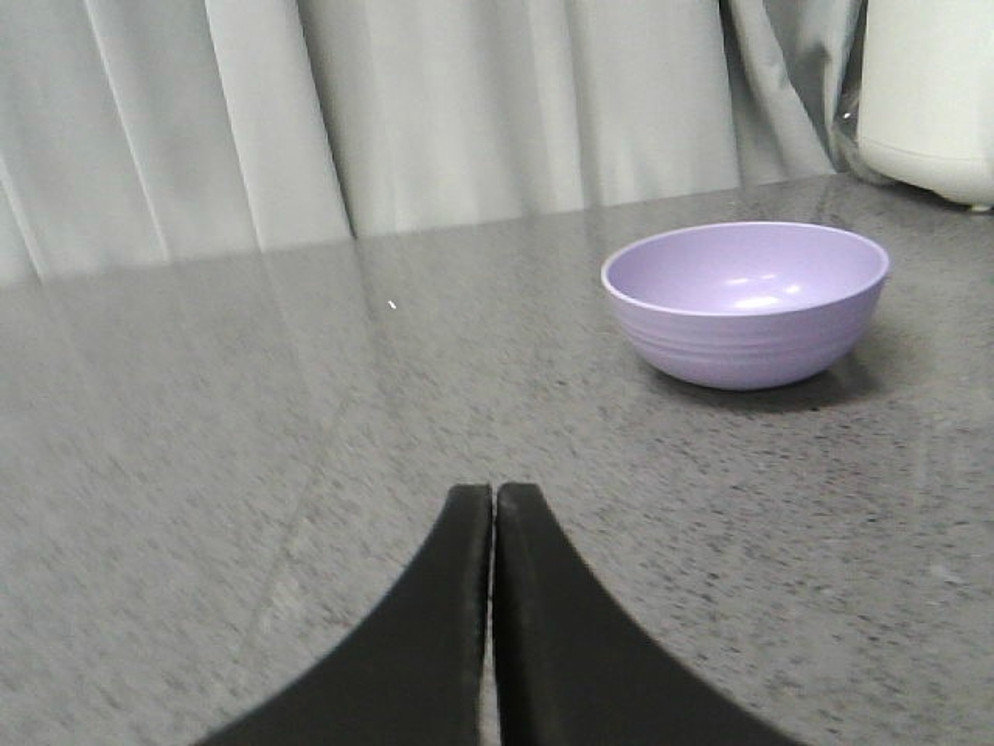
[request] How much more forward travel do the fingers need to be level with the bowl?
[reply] 22.7 cm.
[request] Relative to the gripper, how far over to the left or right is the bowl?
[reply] Right: 10.1 cm.
